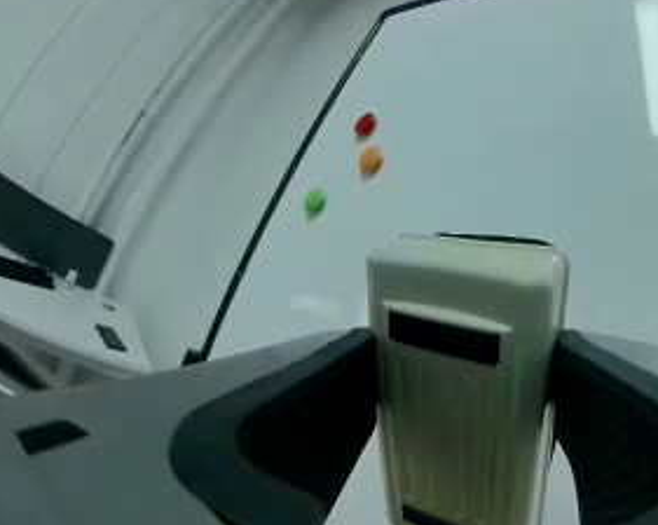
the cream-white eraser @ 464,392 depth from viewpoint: 3.5 in
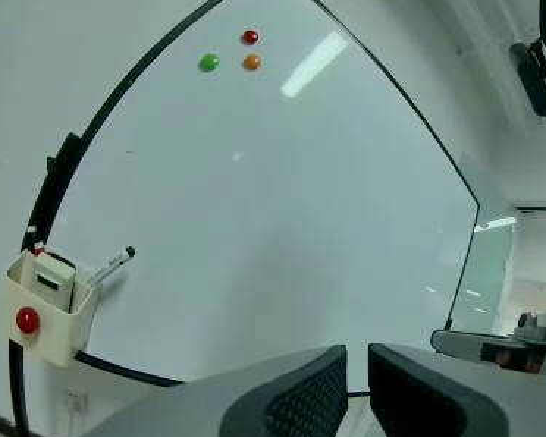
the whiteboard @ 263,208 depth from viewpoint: 16.8 in
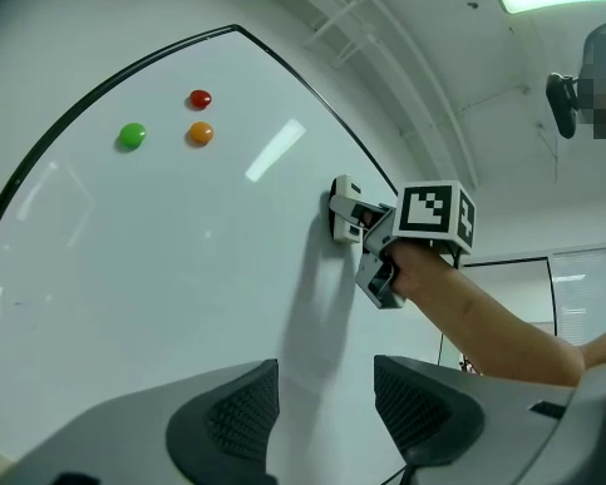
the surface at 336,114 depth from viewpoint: 16.4 in
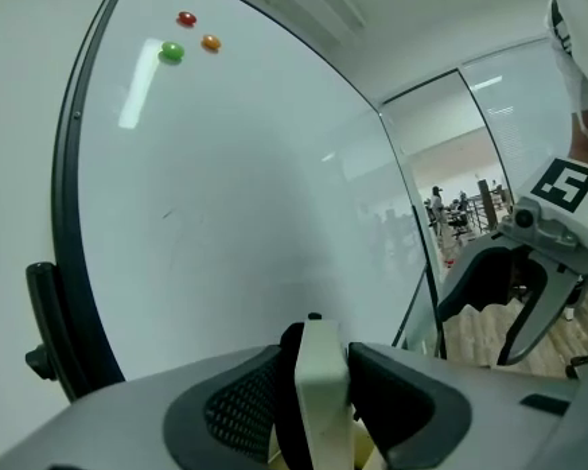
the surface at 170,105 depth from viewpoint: 7.0 in
